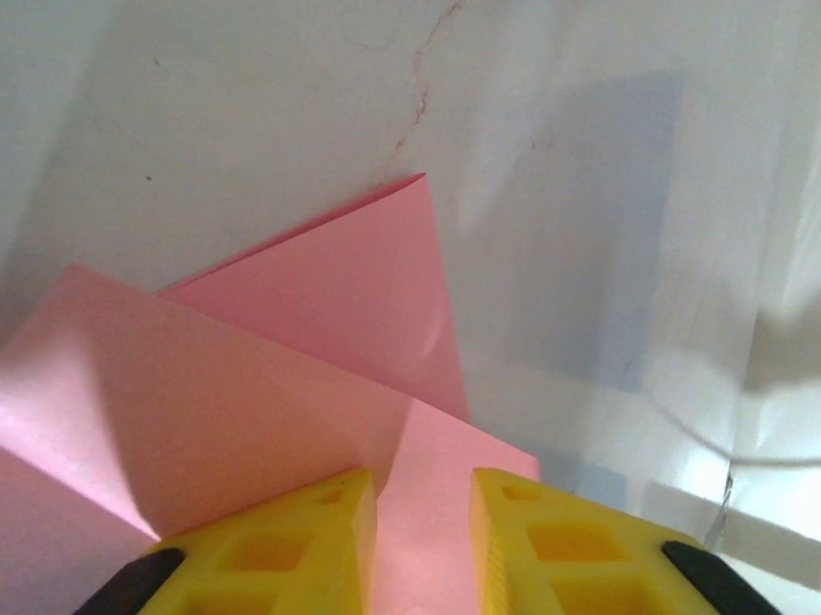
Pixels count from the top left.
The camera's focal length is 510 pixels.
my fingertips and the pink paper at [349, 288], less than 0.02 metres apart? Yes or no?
No

